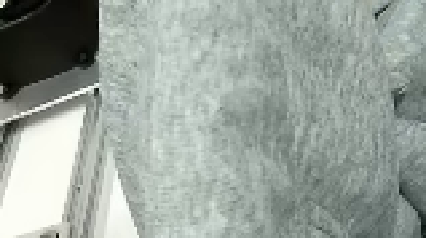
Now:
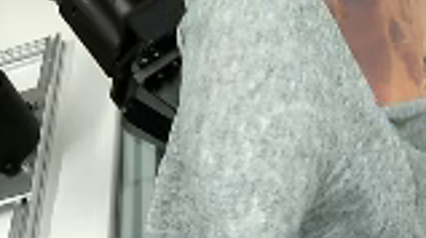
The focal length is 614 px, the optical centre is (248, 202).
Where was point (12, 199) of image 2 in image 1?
[85, 89]
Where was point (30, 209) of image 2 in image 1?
[102, 99]
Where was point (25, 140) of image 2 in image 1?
[95, 31]
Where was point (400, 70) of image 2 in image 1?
out of view
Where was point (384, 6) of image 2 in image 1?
out of view
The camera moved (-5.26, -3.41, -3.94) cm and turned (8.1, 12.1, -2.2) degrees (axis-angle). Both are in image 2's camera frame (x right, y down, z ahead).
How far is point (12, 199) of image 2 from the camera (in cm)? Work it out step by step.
In image 1: (85, 89)
Lens distortion: small
With the camera's turn undone = (85, 89) rotated by (-8.1, -12.1, 2.2) degrees = (-57, 163)
Parallax in x = -57 − 12 = -69 px
Pixels from centre = -57 − 248 = -305 px
Depth = (focal length × move right − pixels from centre × move ahead) / parallax = (614 × (-5.26) − (-305) × (-3.94)) / (-69) = (-3229.64 − 1201.7) / (-69) = -4431.34 / (-69) = 64.2 cm
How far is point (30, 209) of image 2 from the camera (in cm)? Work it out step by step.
In image 1: (102, 99)
Lens distortion: small
With the camera's turn undone = (102, 99) rotated by (-8.1, -12.1, 2.2) degrees = (-39, 174)
Parallax in x = -39 − 30 = -69 px
Pixels from centre = -39 − 248 = -287 px
Depth = (focal length × move right − pixels from centre × move ahead) / parallax = (614 × (-5.26) − (-287) × (-3.94)) / (-69) = (-3229.64 − 1130.78) / (-69) = -4360.42 / (-69) = 63.2 cm
